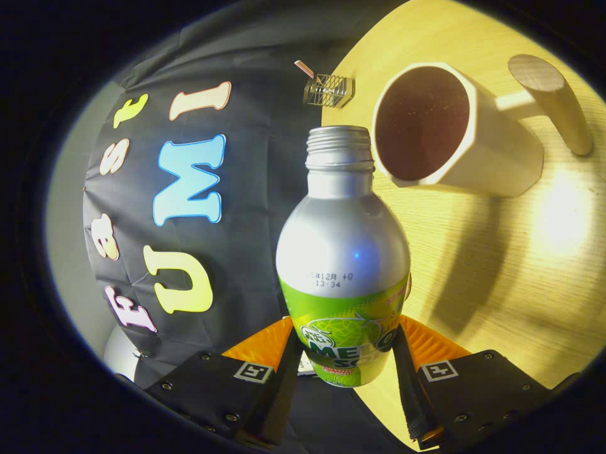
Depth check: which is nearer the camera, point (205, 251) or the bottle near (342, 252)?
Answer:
That's the bottle near (342, 252).
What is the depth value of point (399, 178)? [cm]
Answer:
10 centimetres or so.
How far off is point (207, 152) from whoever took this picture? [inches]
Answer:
Around 26 inches.
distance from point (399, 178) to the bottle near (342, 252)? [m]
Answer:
It's about 0.06 metres.
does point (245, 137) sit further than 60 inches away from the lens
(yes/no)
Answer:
No
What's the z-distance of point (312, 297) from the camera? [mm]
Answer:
Maybe 80 millimetres.
